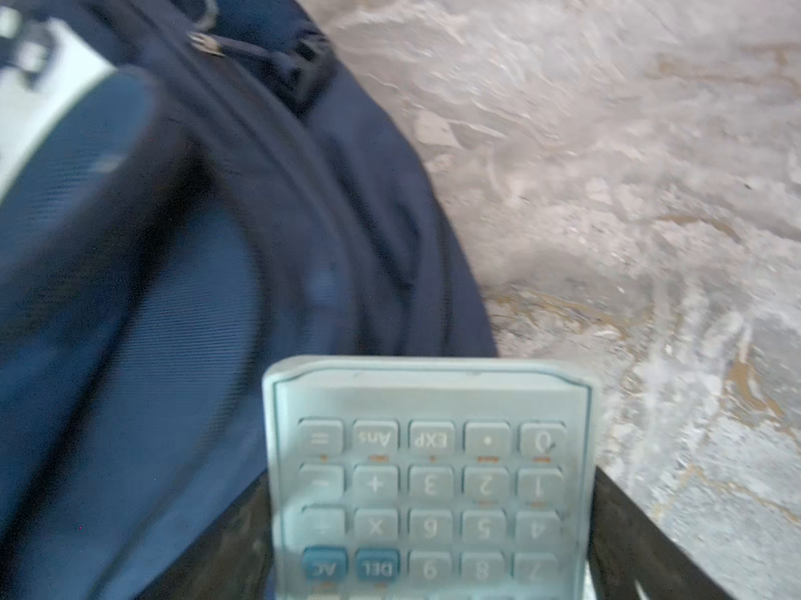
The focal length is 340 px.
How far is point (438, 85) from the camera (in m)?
0.230
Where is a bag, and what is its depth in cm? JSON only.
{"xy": [115, 108], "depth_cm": 12.2}
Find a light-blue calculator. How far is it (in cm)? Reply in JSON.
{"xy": [434, 535], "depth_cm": 8.1}
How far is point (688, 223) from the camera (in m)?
0.182
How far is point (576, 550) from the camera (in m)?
0.082
